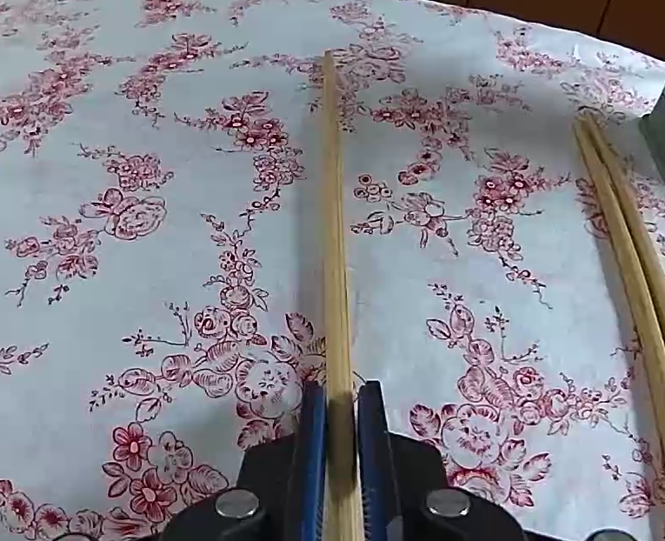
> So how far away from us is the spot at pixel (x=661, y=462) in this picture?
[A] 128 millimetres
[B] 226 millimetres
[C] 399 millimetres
A
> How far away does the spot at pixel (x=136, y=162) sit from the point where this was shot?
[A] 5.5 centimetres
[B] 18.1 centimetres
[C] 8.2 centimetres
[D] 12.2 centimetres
B
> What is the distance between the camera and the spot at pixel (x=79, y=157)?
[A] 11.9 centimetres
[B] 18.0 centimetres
B
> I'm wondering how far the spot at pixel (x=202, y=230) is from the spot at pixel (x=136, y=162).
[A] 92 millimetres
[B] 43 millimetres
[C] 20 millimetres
B
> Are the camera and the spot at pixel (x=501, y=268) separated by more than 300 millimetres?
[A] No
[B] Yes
A
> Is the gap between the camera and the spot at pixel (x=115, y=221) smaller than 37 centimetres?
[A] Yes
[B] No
A
